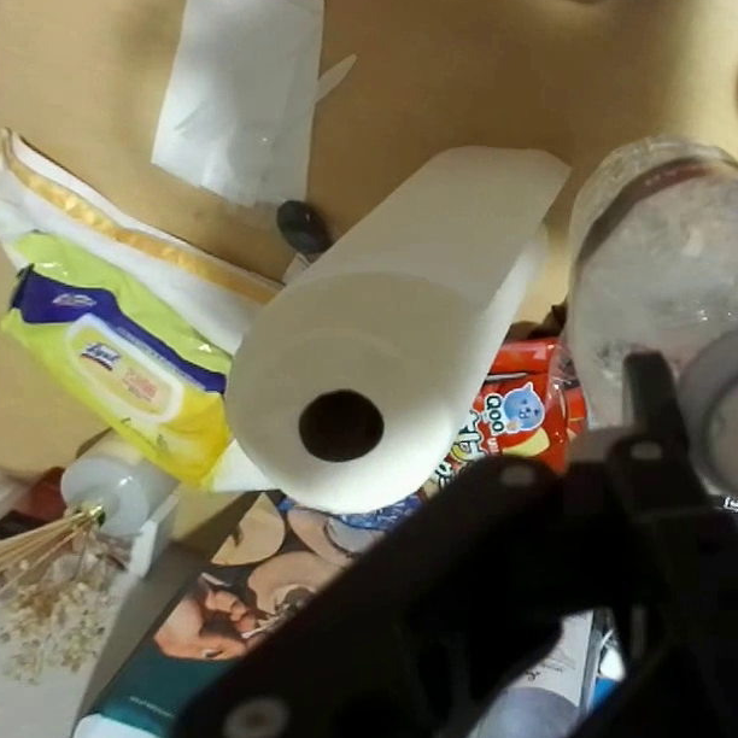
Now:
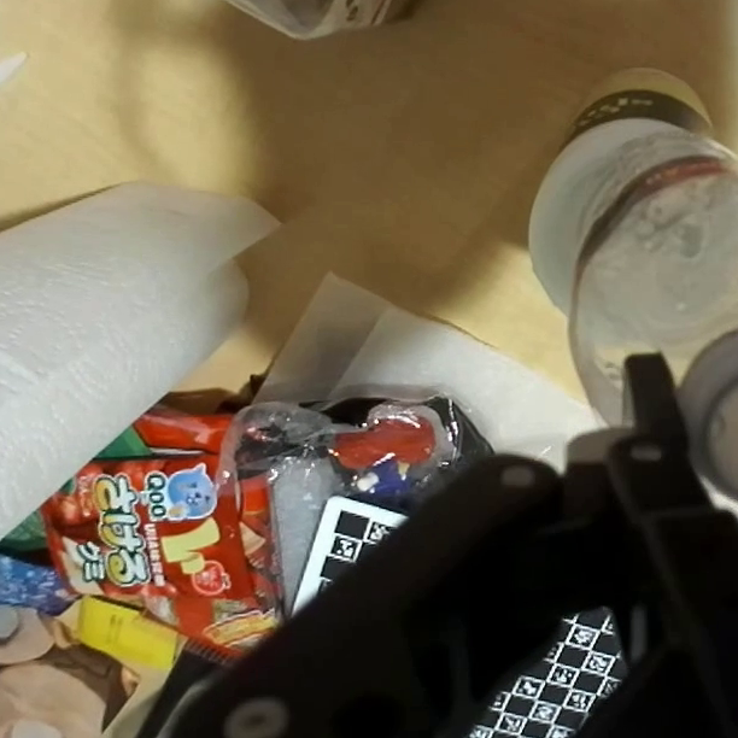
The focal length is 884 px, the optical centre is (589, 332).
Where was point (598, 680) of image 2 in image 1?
out of view
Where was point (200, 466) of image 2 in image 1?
[528, 384]
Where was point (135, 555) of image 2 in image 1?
hidden
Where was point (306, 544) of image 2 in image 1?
hidden
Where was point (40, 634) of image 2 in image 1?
hidden
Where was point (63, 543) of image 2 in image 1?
hidden
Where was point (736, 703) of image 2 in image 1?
on the gripper
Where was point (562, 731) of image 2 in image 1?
out of view
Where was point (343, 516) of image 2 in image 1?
hidden
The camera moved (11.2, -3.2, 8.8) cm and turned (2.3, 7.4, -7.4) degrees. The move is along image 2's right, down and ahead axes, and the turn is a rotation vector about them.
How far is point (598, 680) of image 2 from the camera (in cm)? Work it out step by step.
In image 1: out of view, so can't triangulate
Depth ~ 65.3 cm
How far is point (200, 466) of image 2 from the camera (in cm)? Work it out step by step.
In image 1: (528, 384)
Lens distortion: small
Without the rotation = (528, 384) rotated by (-2.3, -7.4, 7.4) degrees = (403, 405)
Parallax in x = 403 - 200 = 203 px
Pixels from centre = 403 - 589 = -186 px
Depth = (focal length * move right - pixels from centre * move ahead) / parallax = (884 * 11.2 - (-186) * 8.8) / 203 = (9900.8 - (-1636.8)) / 203 = 11537.6 / 203 = 56.8 cm
